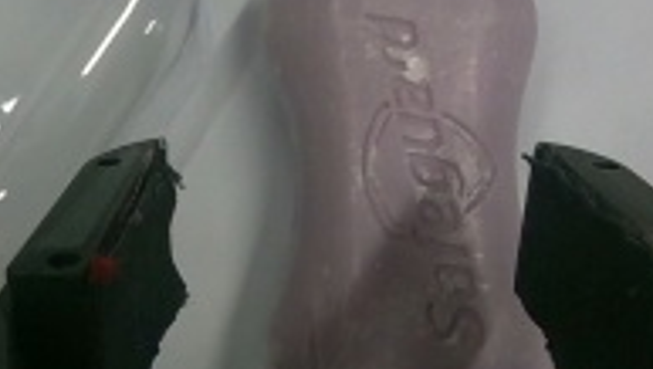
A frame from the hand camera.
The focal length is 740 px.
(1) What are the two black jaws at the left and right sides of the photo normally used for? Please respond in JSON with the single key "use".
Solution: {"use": "gripping and holding objects"}
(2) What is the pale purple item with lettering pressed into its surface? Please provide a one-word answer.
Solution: Soap
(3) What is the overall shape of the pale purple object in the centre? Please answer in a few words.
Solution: Elongated with a narrowed waist
(4) How far off is the pale purple soap bar at <411, 211> from whoever took this picture (centimeters)?
Solution: 12.0
